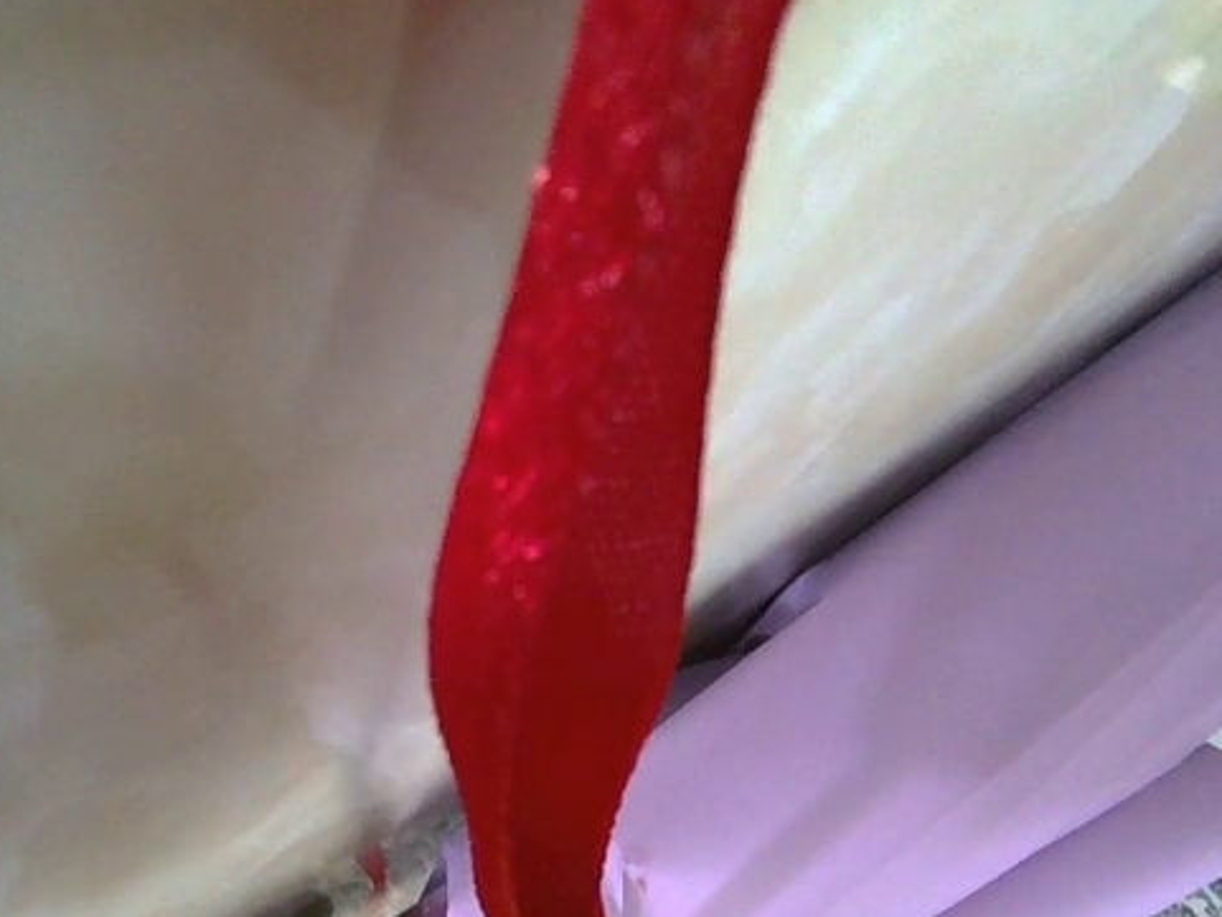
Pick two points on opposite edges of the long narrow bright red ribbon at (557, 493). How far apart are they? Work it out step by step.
Actual span ≈ 1.2 cm
Edge pixels: (460, 477), (693, 517)
Span in the image = sqrt((693 - 460)^2 + (517 - 477)^2) = 236 px
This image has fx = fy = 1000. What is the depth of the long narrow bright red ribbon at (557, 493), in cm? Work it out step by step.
Depth = focal length * actual span / span in the image = 1000 * 1.2 / 236 = 5.1 cm
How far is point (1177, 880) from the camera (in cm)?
17.0
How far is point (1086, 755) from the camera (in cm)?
15.6
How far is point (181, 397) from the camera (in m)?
0.042
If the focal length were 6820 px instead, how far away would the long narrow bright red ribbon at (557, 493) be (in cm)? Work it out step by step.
Depth = focal length * actual span / span in the image = 6820 * 1.2 / 236 = 34.7 cm
